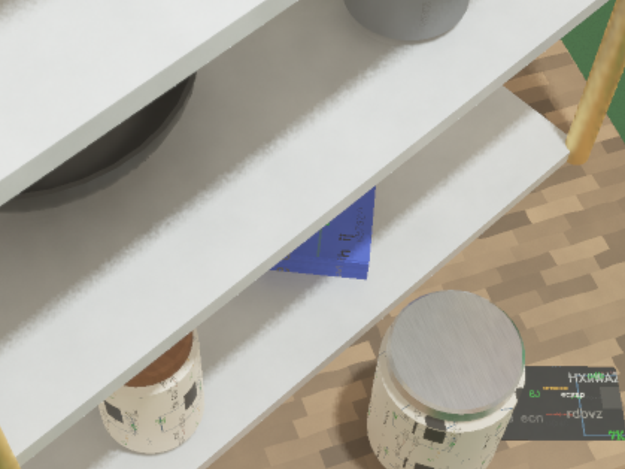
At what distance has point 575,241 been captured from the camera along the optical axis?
876 mm

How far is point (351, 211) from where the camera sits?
0.84 meters

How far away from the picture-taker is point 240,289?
61.9cm

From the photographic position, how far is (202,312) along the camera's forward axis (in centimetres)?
60.3

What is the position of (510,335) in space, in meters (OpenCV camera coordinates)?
(0.116, 0.059, 0.696)

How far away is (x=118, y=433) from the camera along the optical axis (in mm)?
744

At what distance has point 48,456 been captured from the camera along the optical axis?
76.0 cm

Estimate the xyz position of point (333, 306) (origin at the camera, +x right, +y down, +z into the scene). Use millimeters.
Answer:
(14, 50, 825)

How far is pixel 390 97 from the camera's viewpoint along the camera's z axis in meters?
0.68

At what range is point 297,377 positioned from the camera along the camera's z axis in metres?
0.80

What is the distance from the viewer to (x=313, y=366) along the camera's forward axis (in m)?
0.80
